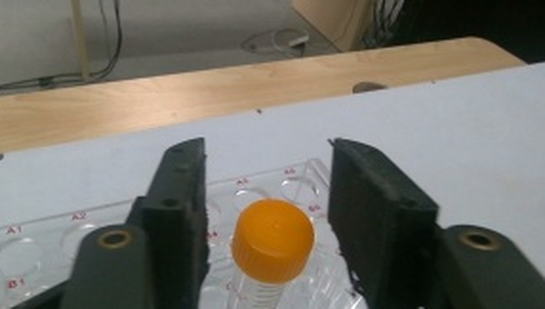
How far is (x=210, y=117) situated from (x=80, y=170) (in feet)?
0.365

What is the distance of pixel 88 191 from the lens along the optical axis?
25.7 cm

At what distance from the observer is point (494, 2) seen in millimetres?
1206

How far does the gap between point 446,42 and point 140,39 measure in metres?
1.506

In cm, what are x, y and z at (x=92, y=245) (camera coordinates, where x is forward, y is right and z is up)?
(6.8, -3.1, -1.6)

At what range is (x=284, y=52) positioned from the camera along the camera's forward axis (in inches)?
75.10

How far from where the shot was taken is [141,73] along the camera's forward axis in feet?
5.214

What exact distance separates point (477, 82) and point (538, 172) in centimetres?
13.3

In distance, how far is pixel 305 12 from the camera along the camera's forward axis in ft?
7.363

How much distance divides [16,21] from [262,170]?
6.380 feet

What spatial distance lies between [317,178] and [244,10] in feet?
7.024

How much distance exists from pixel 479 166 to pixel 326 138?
12.4cm

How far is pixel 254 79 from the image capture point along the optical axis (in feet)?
1.417

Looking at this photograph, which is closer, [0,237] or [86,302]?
[86,302]

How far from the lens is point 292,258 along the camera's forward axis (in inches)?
4.14

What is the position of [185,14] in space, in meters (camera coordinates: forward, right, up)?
(2.057, -0.437, 0.701)

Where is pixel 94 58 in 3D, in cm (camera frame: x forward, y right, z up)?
(158.6, -70.8, 38.3)

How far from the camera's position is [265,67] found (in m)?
0.454

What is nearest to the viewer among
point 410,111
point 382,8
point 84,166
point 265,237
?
point 265,237

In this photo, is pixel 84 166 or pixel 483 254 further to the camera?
pixel 84 166

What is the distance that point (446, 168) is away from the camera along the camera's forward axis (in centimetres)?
34.2

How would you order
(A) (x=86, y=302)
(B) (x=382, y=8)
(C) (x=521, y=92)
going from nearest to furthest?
(A) (x=86, y=302) → (C) (x=521, y=92) → (B) (x=382, y=8)
